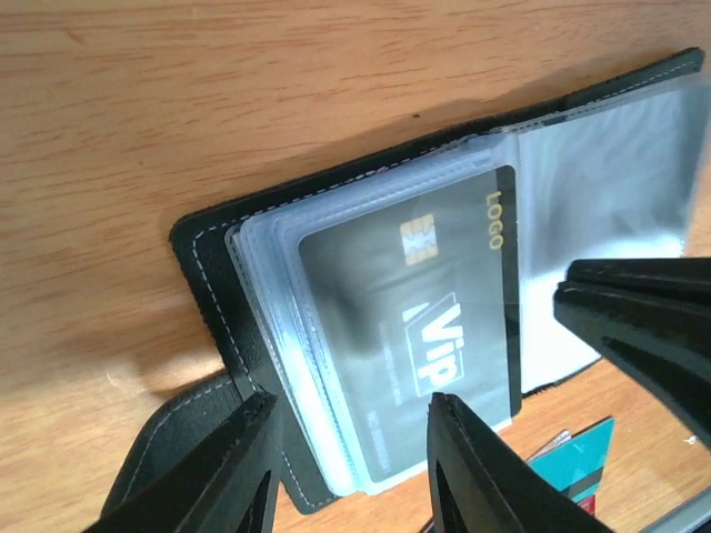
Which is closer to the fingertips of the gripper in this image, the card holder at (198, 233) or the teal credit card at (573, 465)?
the card holder
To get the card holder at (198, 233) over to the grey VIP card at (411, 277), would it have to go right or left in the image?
right
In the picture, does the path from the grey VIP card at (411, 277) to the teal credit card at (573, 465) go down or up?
down
